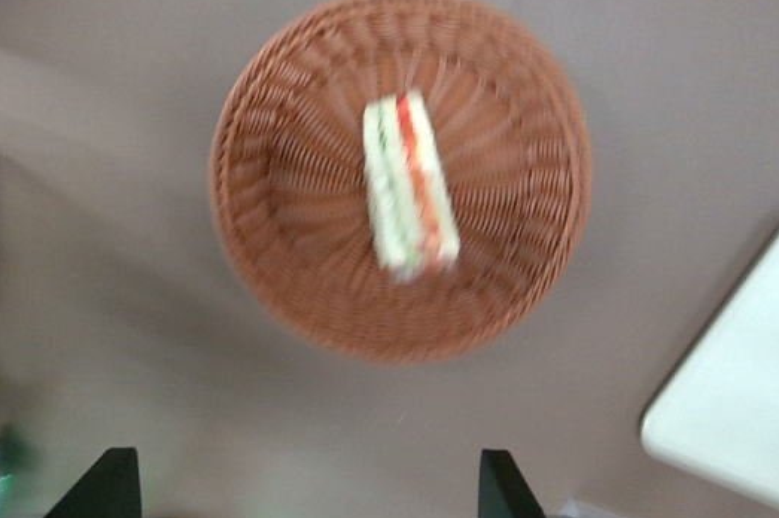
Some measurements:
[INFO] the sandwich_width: 5.4 centimetres
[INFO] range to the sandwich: 40.7 centimetres
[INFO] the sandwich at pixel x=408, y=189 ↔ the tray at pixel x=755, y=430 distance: 43.8 centimetres
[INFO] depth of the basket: 50.7 centimetres
